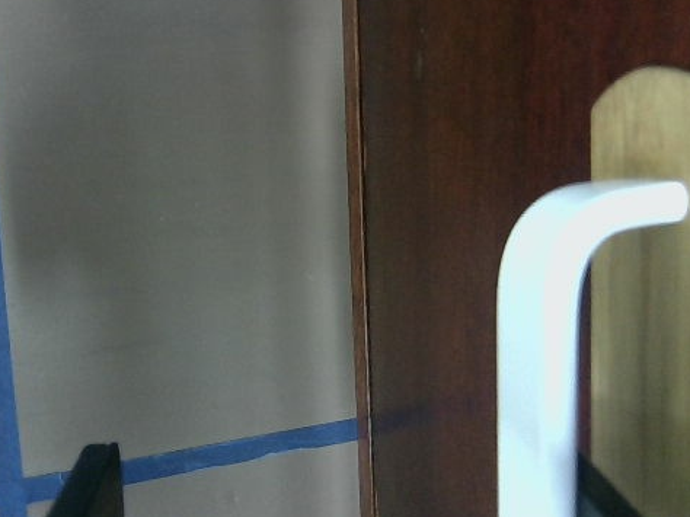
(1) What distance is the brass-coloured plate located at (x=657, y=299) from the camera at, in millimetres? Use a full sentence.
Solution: The brass-coloured plate is at a depth of 132 millimeters.
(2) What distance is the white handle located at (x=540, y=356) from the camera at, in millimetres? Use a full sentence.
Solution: The white handle is at a depth of 126 millimeters.
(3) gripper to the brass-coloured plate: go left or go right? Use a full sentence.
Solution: In this image, the brass-coloured plate sits on the gripper's right.
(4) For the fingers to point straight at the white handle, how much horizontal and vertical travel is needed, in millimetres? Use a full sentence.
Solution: The end effector points straight at the white handle after shifting 38 millimeters right and 35 millimeters up.
